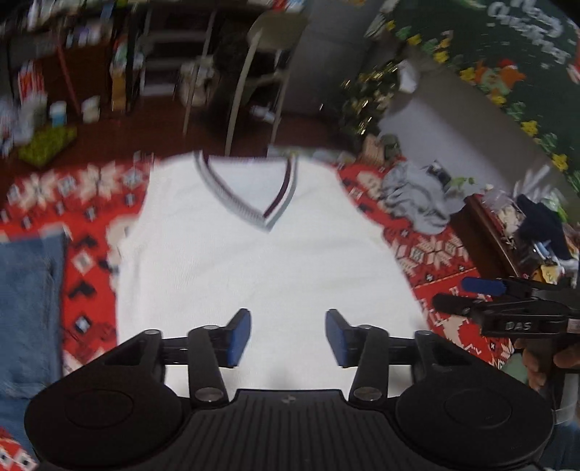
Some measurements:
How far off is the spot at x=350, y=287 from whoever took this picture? Its depth is about 14.9 in.
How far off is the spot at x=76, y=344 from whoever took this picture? Its depth is about 8.9 in.
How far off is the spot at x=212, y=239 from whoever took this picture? Its depth is about 14.1 in.
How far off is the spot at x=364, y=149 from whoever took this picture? Its depth is about 53.2 in.
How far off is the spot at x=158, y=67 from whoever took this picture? Its depth is about 52.0 in.
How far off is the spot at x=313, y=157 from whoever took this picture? Its depth is about 56.8 in.
